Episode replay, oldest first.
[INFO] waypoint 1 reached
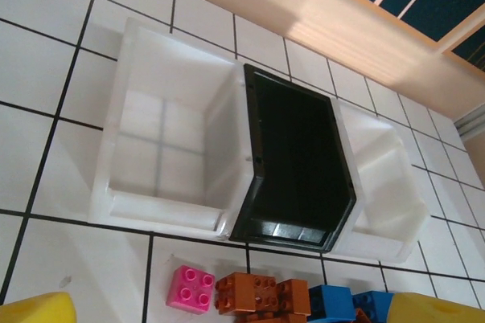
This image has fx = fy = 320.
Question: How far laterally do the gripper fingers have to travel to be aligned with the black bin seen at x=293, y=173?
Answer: I'd say 82 mm to the right.

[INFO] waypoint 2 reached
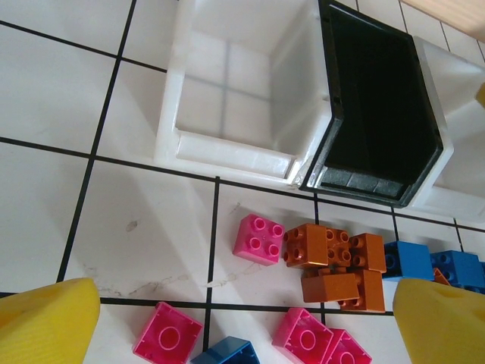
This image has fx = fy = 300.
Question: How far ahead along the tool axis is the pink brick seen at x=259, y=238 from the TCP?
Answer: Approximately 120 mm.

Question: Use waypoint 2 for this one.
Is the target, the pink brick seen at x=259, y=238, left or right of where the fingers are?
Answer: Hmm, right.

